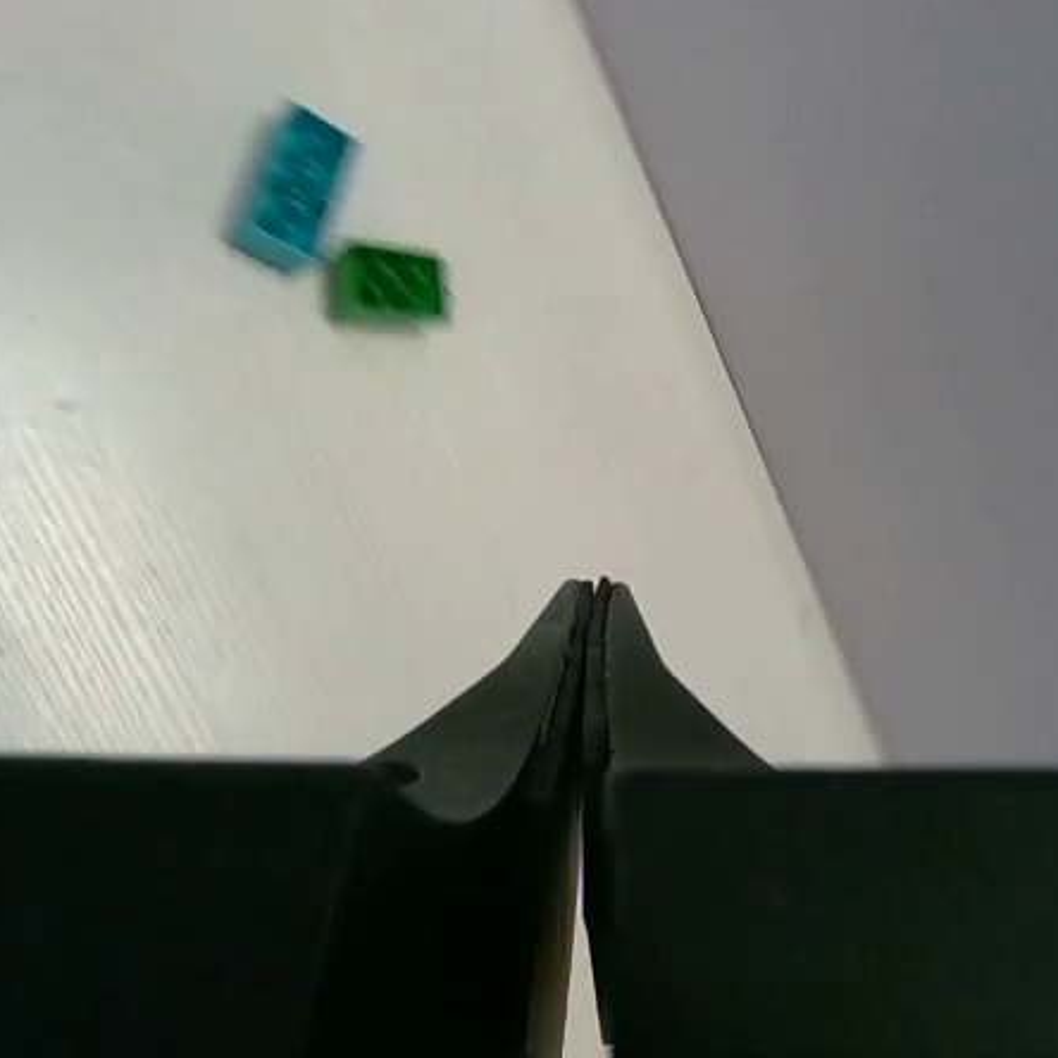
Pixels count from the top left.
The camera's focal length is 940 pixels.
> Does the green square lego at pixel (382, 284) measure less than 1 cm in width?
No
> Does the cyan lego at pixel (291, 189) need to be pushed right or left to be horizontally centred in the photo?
Right
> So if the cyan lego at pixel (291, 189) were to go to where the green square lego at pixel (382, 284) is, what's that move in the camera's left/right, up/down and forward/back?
3.0 cm right; 3.3 cm down; 2.6 cm forward
